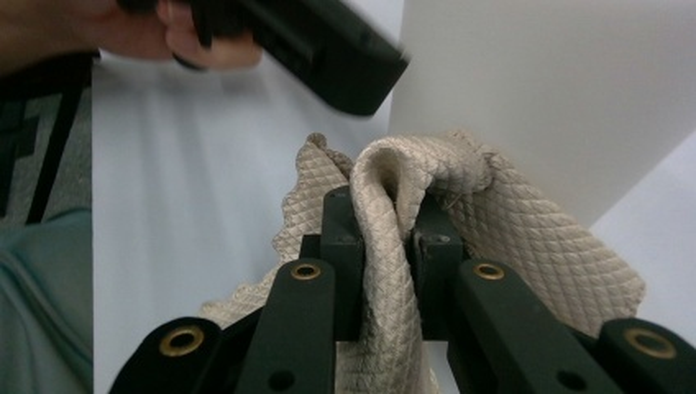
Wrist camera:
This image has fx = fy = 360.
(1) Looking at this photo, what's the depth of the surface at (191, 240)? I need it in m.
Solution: 0.168 meters.
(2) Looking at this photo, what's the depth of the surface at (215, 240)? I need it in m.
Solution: 0.168 meters.
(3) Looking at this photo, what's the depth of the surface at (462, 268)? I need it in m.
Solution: 0.071 meters.
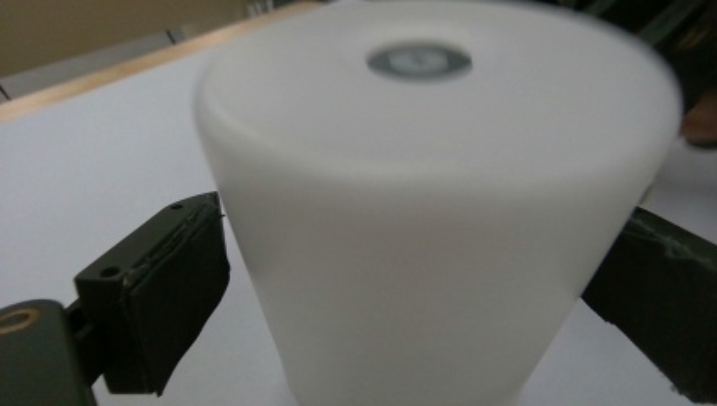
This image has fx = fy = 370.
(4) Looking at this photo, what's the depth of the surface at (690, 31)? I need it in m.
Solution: 0.131 meters.
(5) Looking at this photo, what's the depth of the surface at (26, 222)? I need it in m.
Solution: 0.208 meters.
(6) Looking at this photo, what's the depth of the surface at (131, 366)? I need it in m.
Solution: 0.064 meters.
